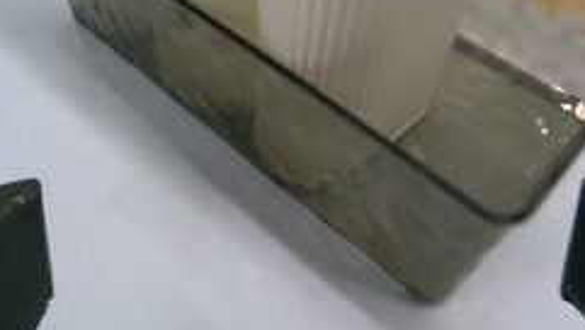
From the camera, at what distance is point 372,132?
17.1cm

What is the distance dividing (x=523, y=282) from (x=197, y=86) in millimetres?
164

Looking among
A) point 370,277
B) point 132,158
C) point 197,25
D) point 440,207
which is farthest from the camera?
point 132,158

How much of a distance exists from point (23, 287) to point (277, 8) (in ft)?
0.406

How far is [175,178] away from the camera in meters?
0.247

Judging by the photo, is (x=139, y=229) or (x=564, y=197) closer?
(x=139, y=229)

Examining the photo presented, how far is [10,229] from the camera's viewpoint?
7.4 cm

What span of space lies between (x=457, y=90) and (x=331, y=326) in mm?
147

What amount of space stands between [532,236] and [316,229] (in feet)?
0.314

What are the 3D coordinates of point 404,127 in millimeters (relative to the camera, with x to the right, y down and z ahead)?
(54, -18, 261)

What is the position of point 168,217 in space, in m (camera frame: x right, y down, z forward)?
(-0.056, 0.024, 0.236)

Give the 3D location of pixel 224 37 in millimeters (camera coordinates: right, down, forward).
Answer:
(-26, -47, 195)

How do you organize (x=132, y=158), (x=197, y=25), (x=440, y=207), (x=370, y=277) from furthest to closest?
(x=132, y=158) > (x=370, y=277) > (x=197, y=25) > (x=440, y=207)

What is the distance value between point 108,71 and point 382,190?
0.174 meters

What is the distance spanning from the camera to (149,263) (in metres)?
0.223

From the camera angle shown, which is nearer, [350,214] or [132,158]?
[350,214]

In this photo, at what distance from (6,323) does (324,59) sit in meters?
0.133

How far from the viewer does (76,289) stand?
214mm

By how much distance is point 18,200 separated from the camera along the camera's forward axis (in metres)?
0.077

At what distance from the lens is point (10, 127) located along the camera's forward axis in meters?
0.258

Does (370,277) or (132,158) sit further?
(132,158)

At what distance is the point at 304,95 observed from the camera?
0.183 meters

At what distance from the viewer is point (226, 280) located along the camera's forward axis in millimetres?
221
